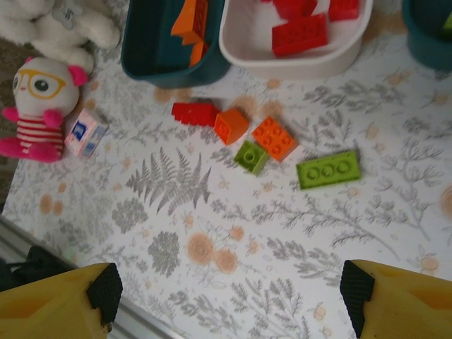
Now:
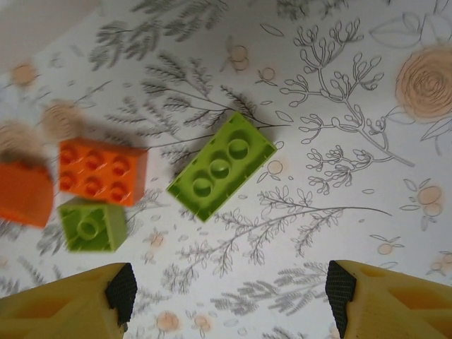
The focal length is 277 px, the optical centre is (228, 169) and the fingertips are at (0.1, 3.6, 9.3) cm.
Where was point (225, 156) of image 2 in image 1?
[334, 168]
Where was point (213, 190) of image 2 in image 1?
[316, 180]
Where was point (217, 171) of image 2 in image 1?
[324, 173]
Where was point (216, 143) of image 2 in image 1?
[333, 160]
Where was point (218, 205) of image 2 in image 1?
[313, 187]
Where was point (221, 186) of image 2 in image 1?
[320, 181]
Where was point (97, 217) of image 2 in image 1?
[256, 155]
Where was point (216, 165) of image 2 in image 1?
[326, 170]
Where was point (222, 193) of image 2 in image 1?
[319, 184]
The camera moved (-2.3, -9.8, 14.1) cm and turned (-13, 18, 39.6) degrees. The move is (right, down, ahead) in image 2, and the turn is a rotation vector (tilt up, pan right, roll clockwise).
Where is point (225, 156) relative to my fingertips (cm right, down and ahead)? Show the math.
Match in image 1: (334, 168)
Lens distortion: small
Without the rotation = (334, 168) rotated by (13, -18, -39.6) degrees = (206, 72)
Parallax in y = 72 - 156 = -84 px
Pixels from centre = 72 - 169 = -97 px
Depth = (focal length * move down - pixels from centre * move ahead) / parallax = (277 * (-9.8) - (-97) * 14.1) / (-84) = (-2714.6 - (-1367.7)) / (-84) = -1346.9 / (-84) = 16.0 cm
Right of the camera = (x - centre x) * depth / focal length = (225 - 228) * 16.0 / 277 = -0.2 cm
Down from the camera = (y - centre y) * depth / focal length = (156 - 169) * 16.0 / 277 = -0.8 cm
Offset = (right, down, depth) - fingertips = (-0.2, -0.8, 16.0) - (0.1, 3.6, 9.3) = (-0.3, -4.4, 6.7) cm
Between the fingers? no
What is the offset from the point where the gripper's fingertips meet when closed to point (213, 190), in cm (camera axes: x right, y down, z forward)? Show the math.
Match in image 1: (316, 180)
Lens distortion: small
Without the rotation = (316, 180) rotated by (13, -18, -39.6) degrees = (200, 92)
Parallax in y = 92 - 190 = -98 px
Pixels from centre = 92 - 169 = -77 px
Depth = (focal length * move down - pixels from centre * move ahead) / parallax = (277 * (-9.8) - (-77) * 14.1) / (-98) = (-2714.6 - (-1085.7)) / (-98) = -1628.9 / (-98) = 16.6 cm
Right of the camera = (x - centre x) * depth / focal length = (213 - 228) * 16.6 / 277 = -0.9 cm
Down from the camera = (y - centre y) * depth / focal length = (190 - 169) * 16.6 / 277 = 1.3 cm
Offset = (right, down, depth) - fingertips = (-0.9, 1.3, 16.6) - (0.1, 3.6, 9.3) = (-1.0, -2.3, 7.3) cm
Between the fingers? no
